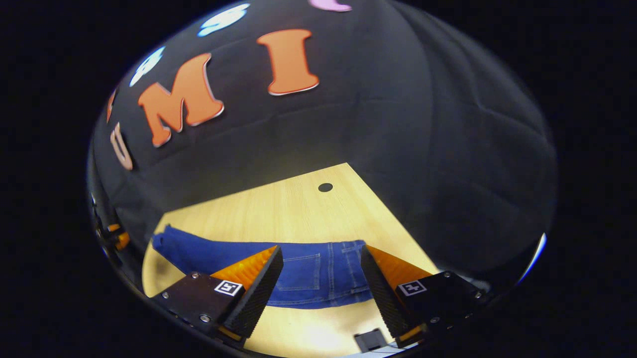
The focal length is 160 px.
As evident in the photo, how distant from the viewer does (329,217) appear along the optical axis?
39.8cm

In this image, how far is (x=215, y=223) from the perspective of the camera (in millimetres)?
445

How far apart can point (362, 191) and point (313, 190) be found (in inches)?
5.94

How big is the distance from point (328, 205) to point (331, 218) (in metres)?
0.050

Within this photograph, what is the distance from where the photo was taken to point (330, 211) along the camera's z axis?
41.4cm

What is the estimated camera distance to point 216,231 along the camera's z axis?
41.4cm

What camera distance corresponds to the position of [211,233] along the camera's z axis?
1.341 feet

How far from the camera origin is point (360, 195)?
0.438 meters

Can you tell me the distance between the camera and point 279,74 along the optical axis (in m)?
0.254

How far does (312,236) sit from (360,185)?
0.230m

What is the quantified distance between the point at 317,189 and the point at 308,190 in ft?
0.096

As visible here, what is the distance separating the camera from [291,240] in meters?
0.355

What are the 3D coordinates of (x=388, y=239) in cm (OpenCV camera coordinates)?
(15.0, 13.9, 30.3)

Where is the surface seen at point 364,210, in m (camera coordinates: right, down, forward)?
(0.114, 0.080, 0.389)

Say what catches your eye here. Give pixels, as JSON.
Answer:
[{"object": "jeans", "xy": [302, 272]}]
